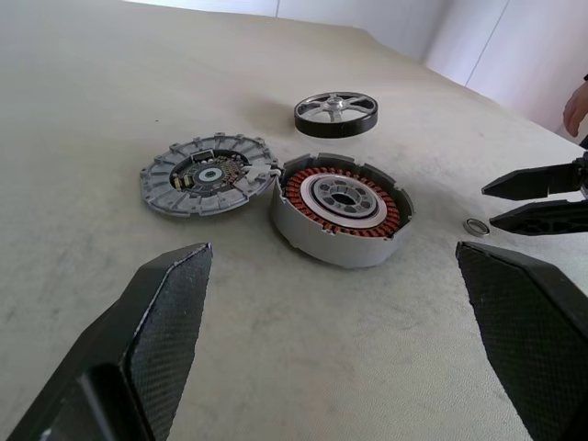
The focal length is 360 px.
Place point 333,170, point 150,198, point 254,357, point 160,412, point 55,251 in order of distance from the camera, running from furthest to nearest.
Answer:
point 333,170
point 150,198
point 55,251
point 254,357
point 160,412

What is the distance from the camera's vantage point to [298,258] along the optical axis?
21.6 cm

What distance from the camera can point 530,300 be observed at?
7.0 cm

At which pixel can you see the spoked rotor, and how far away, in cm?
(336, 111), 33.7 cm

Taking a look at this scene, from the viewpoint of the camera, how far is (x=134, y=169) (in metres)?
0.252

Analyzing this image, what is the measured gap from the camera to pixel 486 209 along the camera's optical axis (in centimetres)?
30.7

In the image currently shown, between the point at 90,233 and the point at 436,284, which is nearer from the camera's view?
the point at 90,233

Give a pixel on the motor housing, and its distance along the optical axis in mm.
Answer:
[342,209], 224 mm

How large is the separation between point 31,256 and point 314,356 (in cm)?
14.7

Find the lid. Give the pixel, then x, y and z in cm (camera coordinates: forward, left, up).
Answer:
[209, 175], at (24.8, 5.9, 3.2)

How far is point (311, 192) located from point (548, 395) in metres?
0.180

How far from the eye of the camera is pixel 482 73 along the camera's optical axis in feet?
3.184

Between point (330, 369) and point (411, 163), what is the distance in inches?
9.65

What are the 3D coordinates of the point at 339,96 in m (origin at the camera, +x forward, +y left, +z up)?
(0.365, -0.044, 0.127)

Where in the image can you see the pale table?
[83,83]

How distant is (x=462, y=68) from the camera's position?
0.948 m

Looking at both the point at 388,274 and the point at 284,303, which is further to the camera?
the point at 388,274

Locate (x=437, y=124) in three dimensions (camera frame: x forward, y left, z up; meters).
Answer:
(0.456, -0.179, 0.124)

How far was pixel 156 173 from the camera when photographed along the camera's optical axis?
0.801ft

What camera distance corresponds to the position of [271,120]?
0.362 meters

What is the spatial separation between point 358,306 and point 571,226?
17.5 cm
